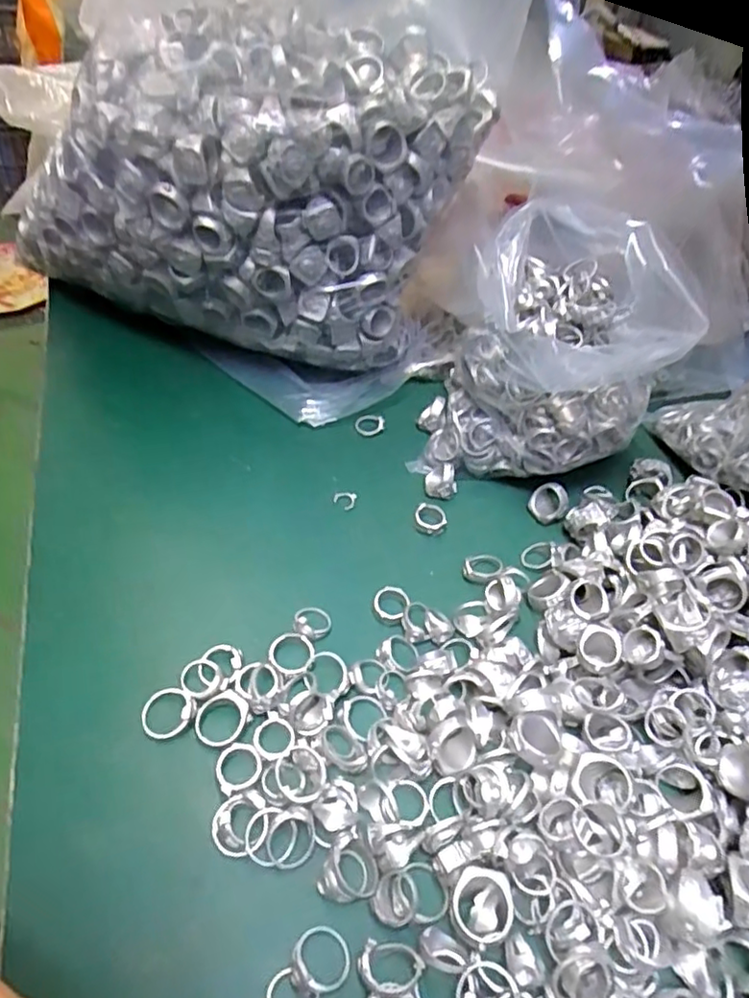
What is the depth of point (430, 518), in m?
0.42
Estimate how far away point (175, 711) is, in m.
0.32
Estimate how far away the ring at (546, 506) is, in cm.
44.8
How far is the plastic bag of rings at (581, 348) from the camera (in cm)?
44.4
